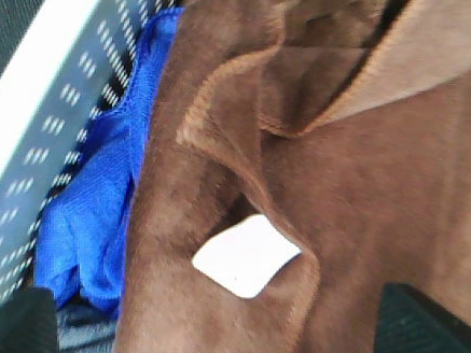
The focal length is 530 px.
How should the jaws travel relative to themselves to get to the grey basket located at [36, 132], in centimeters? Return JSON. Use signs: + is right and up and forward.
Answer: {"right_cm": -4.5, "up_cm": 3.7, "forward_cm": 3.0}
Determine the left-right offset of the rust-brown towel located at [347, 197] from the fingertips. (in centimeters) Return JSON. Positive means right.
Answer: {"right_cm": 5.4}
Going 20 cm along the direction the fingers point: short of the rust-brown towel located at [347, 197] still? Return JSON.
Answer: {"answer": false}
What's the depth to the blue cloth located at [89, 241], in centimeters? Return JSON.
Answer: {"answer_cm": 19.6}
